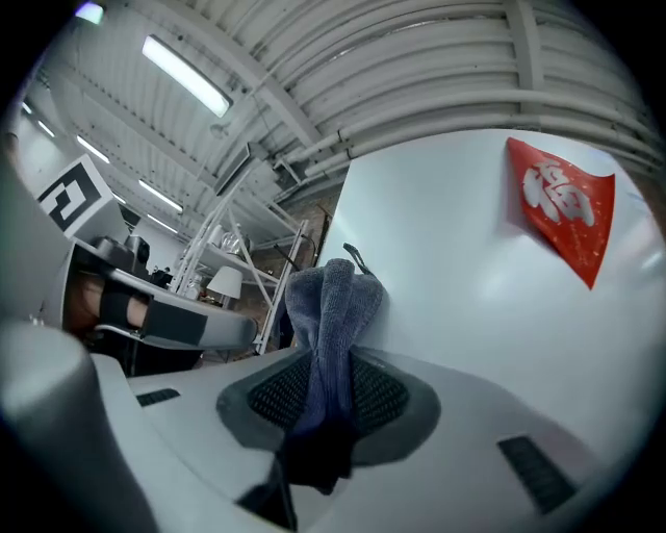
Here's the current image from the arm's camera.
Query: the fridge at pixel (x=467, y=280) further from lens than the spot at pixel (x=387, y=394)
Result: yes
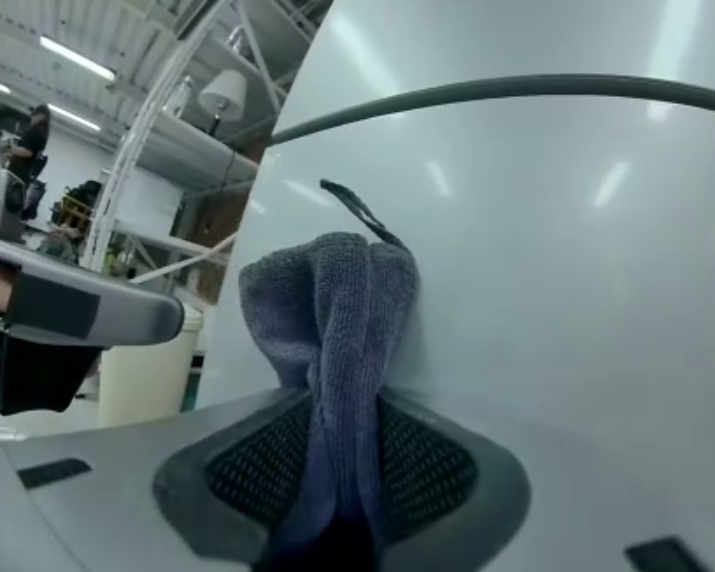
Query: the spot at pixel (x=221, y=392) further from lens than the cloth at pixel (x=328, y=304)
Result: yes
